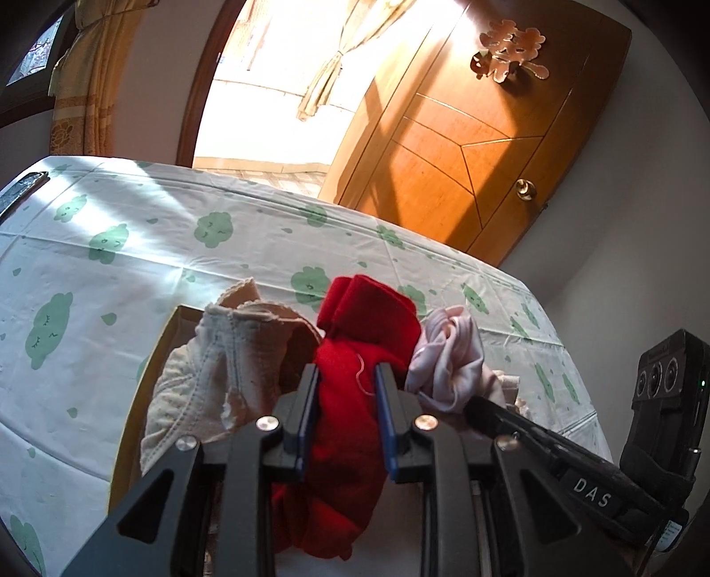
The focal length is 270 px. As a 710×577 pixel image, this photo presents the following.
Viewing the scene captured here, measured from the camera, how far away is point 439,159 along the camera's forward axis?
0.80 meters

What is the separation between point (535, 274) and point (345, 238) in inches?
28.14

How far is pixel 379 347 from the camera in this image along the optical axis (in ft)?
0.41

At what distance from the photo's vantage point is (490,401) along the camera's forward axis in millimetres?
130

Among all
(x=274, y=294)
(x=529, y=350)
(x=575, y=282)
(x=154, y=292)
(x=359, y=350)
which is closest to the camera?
(x=359, y=350)

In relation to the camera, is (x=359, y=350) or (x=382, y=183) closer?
(x=359, y=350)

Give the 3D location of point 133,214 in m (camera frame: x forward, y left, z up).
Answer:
(0.206, 0.222, 0.095)

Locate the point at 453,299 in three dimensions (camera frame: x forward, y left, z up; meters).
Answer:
(0.347, -0.145, 0.007)

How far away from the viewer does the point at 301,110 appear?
6.345ft

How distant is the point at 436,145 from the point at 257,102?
179.5 cm

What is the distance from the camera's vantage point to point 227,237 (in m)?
0.24

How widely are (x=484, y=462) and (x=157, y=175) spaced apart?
424mm

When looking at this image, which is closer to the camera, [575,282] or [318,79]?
[575,282]

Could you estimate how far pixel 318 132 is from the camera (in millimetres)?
2230

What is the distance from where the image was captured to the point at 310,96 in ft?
5.98

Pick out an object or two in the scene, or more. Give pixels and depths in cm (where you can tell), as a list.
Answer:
- shallow drawer box (145, 400)
- open wooden door (466, 147): 71.2 cm
- bright balcony doorway (266, 89): 164.9 cm

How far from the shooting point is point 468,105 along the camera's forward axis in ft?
2.13

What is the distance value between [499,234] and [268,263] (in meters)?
0.73
